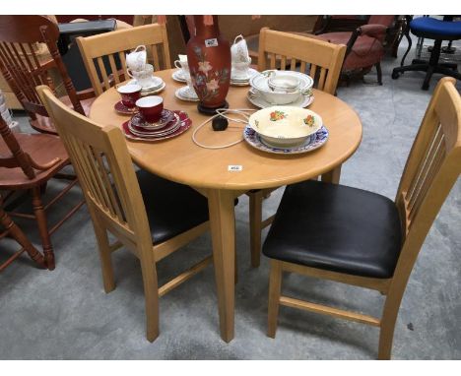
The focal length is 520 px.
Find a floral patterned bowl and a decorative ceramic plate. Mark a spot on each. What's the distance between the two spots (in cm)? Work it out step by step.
Floral patterned bowl: at (285, 125), depth ≈ 169.7 cm
Decorative ceramic plate: at (300, 149), depth ≈ 159.7 cm
Offset across the image ≈ 9.2 cm
Depth offset = 169.7 - 159.7 = 10.0 cm
Distance = sqrt(offset across the image^2 + depth offset^2) = sqrt(9.2^2 + 10.0^2) = 13.6 cm
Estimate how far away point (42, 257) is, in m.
2.175
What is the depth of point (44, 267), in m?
2.201
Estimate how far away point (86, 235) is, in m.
2.393
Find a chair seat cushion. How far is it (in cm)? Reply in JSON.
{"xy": [336, 229], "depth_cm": 168.5}
